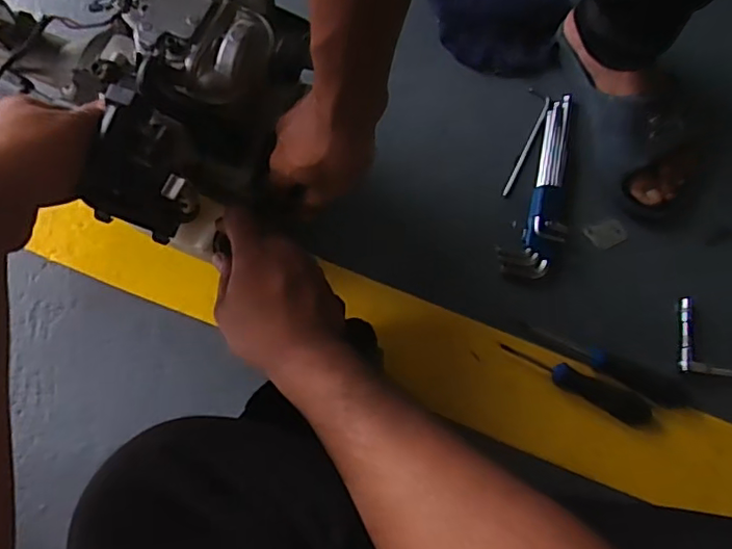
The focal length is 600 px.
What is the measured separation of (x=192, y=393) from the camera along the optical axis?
572 mm

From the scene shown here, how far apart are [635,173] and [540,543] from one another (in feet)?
1.513

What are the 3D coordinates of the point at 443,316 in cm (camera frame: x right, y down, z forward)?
(7.8, 4.2, 60.1)

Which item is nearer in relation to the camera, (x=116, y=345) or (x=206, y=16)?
(x=206, y=16)

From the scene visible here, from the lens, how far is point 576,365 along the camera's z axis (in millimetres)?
589

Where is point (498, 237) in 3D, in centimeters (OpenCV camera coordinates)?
(13.6, -3.8, 60.9)

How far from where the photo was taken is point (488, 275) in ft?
2.013

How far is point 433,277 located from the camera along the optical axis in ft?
2.026

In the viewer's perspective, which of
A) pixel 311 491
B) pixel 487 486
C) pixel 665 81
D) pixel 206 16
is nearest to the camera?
pixel 487 486

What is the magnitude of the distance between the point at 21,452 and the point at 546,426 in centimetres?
48.3

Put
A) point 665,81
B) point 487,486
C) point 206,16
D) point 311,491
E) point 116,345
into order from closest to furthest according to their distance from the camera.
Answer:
point 487,486 < point 311,491 < point 206,16 < point 116,345 < point 665,81

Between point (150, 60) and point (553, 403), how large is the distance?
1.516 feet

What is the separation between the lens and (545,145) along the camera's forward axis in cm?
65.7

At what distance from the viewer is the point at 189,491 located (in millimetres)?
324

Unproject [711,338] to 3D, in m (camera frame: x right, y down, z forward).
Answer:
(0.437, 0.081, 0.736)

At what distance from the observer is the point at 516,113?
26.73 inches

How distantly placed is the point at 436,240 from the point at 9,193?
15.20 inches

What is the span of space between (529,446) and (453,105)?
375 millimetres

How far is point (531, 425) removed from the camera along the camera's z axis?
595mm

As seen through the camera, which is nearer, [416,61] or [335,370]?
[335,370]

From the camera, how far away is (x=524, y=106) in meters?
0.682

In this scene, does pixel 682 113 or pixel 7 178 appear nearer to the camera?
pixel 7 178

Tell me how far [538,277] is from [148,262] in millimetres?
394
